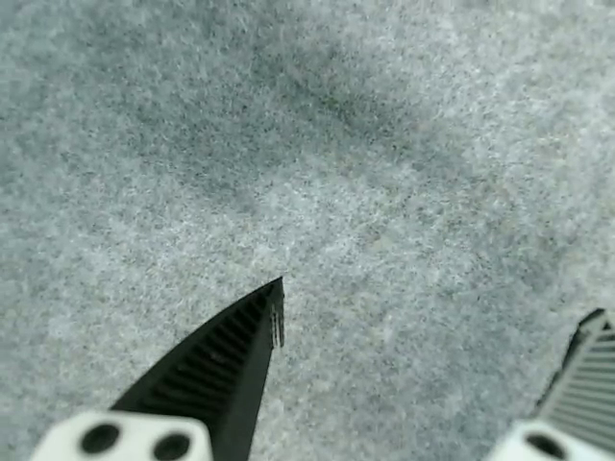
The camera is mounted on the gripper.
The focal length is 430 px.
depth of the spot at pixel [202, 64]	141 millimetres
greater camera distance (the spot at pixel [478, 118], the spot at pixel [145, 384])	the spot at pixel [478, 118]
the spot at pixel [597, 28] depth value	144 millimetres
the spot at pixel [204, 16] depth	139 millimetres
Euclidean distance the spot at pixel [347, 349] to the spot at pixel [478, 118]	91 millimetres
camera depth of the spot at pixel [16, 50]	138 millimetres
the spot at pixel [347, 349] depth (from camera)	155 millimetres
